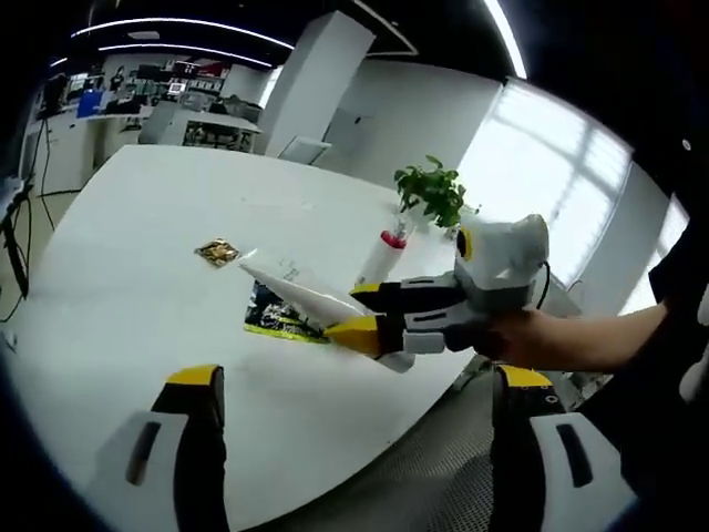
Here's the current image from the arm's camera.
In this image, the depth of pixel (x=246, y=215) is roughly 19.2 inches.
A straight line from pixel (x=326, y=319) to pixel (x=286, y=275) would be 2.1 inches long.
In this image, the depth of pixel (x=261, y=391) is roughly 8.2 inches.
Between pixel (x=326, y=319) and pixel (x=227, y=315), the greater distance from the camera belongs to pixel (x=227, y=315).
The range from the camera to pixel (x=396, y=188) is 114.8 inches.
From where the picture was taken, pixel (x=439, y=163) is about 42.5 inches away.
The distance separating pixel (x=246, y=215) and pixel (x=396, y=188) is roughly 105.7 inches.
The z-distance from the camera to pixel (x=286, y=275) is 8.0 inches.
